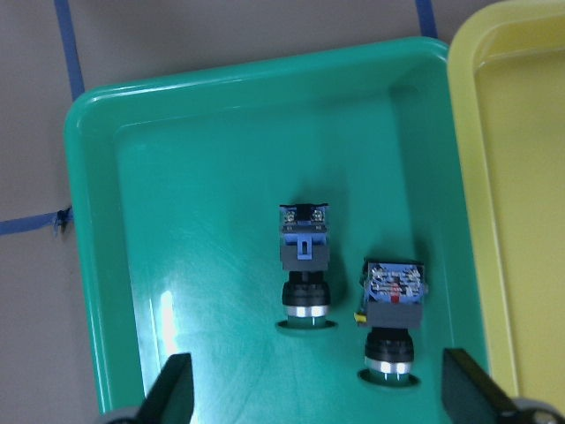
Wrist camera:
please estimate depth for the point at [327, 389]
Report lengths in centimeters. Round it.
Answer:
27 cm
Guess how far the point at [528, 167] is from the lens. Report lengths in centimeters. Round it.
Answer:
26 cm
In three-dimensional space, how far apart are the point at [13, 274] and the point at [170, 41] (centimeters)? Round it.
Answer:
20 cm
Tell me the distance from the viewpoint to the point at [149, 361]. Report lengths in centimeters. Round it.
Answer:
28 cm
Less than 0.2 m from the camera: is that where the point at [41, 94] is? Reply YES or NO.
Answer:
NO
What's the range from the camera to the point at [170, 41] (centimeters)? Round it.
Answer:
28 cm
